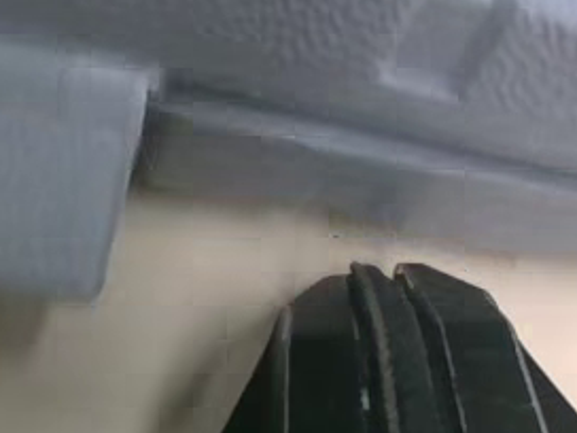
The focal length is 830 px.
Please give distance of point x=153, y=310 from point x=126, y=71. [cm] A rough figure will do. Answer in a sentence. -> Point x=153, y=310 and point x=126, y=71 are 3 centimetres apart.
Where along the depth axis is point x=153, y=310, counting from the camera? [cm] A rough figure will do. Answer in a sentence. -> Point x=153, y=310 sits 9 centimetres from the camera.
In the actual world, point x=389, y=5 is how far from point x=359, y=414? [cm] A rough figure will do. Answer in a sentence. -> The estimated distance from point x=359, y=414 to point x=389, y=5 is 3 centimetres.
Which is the more distant of point x=389, y=5 and point x=179, y=400? Answer in a sentence. -> Measured from the camera, the farther of point x=389, y=5 and point x=179, y=400 is point x=179, y=400.
